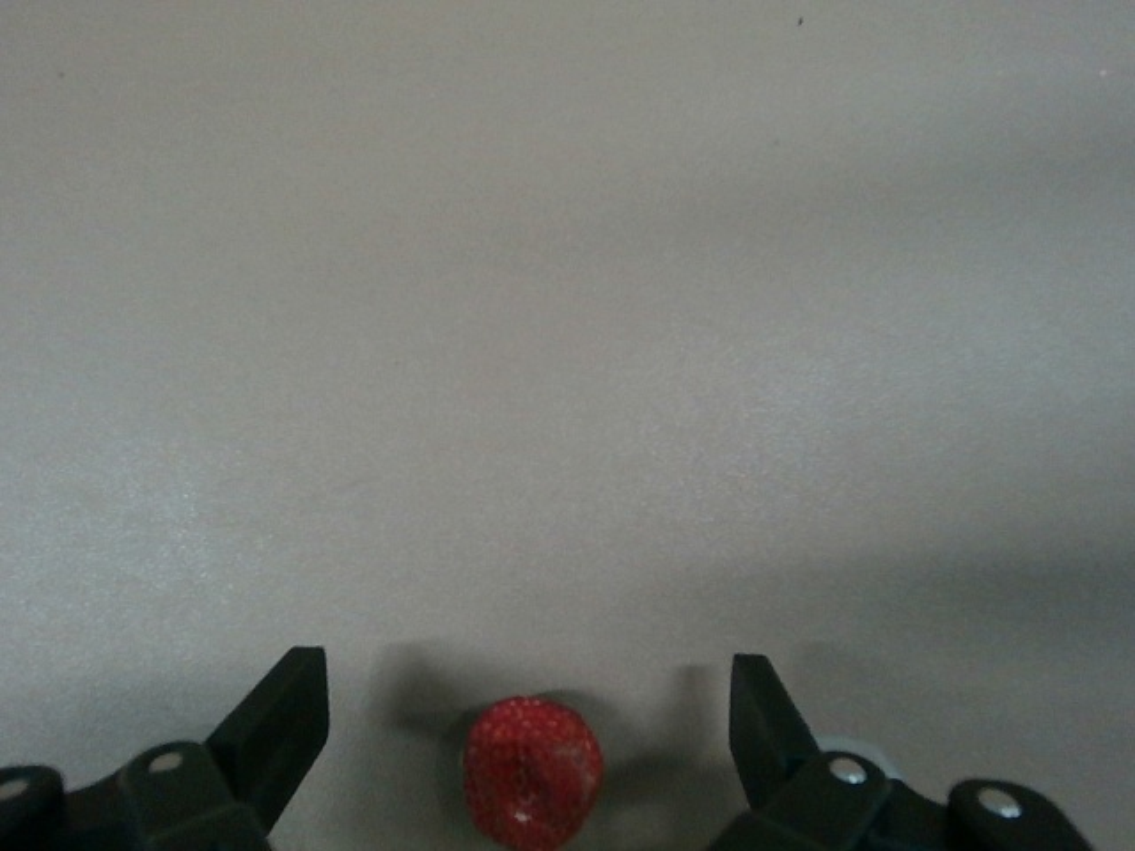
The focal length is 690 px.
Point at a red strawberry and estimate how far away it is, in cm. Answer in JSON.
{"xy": [534, 761], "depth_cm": 14.4}
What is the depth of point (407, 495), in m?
0.171
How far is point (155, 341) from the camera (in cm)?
17.8
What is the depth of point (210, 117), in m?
0.192
